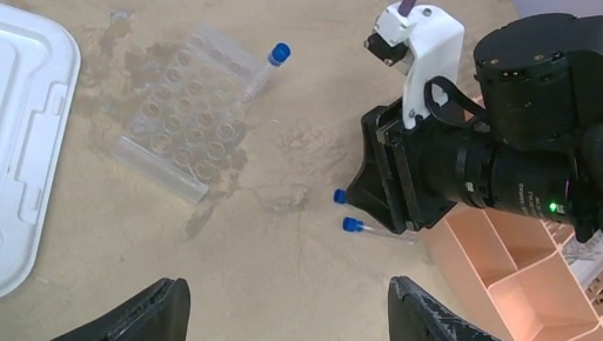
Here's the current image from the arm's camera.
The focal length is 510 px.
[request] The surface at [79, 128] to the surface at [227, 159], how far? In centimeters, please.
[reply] 11.8 cm.
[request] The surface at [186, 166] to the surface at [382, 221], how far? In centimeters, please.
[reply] 16.6 cm.
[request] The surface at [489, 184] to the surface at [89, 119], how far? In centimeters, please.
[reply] 29.6 cm.
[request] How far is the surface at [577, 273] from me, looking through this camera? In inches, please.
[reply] 20.9 in.
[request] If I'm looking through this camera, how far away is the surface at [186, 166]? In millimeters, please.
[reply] 410 mm.
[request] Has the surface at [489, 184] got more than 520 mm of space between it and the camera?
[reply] No.
